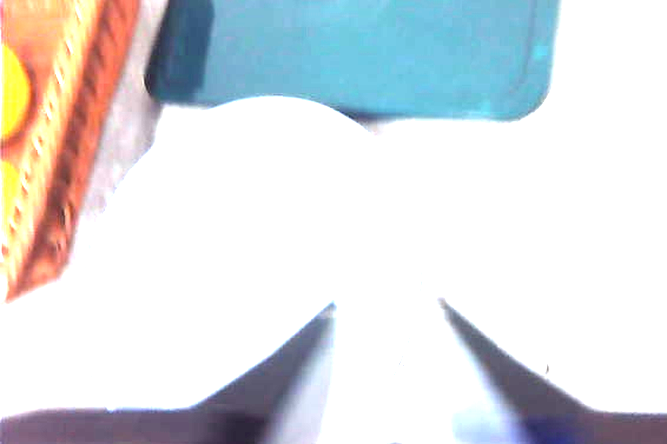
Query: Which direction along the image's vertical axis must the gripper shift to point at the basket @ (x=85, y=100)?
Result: Move up in the image.
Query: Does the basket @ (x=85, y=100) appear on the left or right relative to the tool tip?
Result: The basket @ (x=85, y=100)? left.
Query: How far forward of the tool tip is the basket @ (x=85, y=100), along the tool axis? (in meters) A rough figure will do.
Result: Around 0.23 metres forward.
